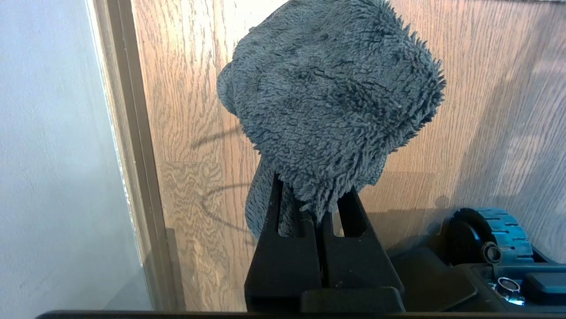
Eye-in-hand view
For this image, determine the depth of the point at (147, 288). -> 53.0 centimetres.
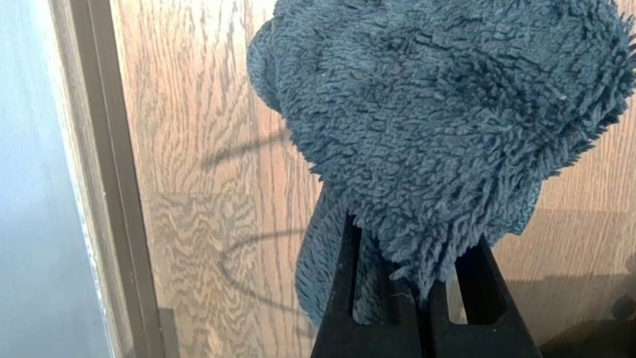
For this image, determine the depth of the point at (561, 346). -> 55.1 centimetres.
